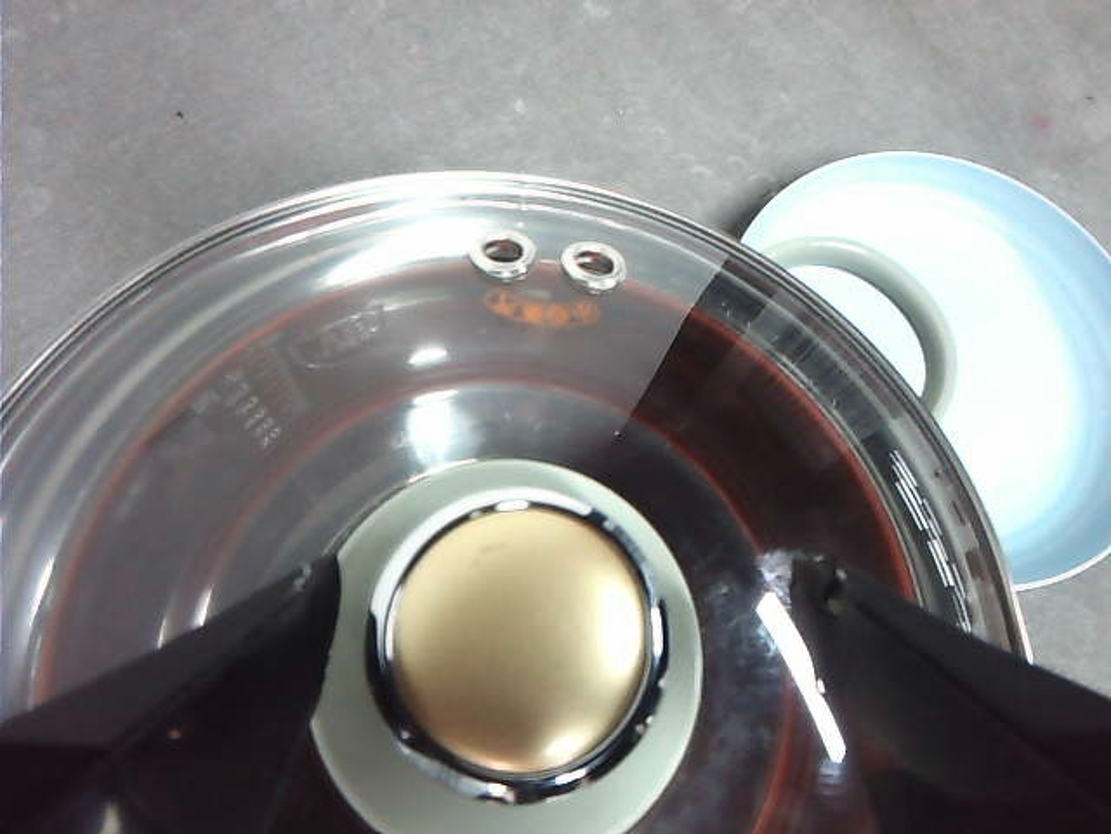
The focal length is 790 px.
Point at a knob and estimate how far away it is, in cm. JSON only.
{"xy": [521, 642], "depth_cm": 11.6}
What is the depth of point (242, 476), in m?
0.167
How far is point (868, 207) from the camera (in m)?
0.379
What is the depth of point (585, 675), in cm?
11.5
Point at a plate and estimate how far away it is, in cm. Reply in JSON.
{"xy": [971, 348], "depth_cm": 36.5}
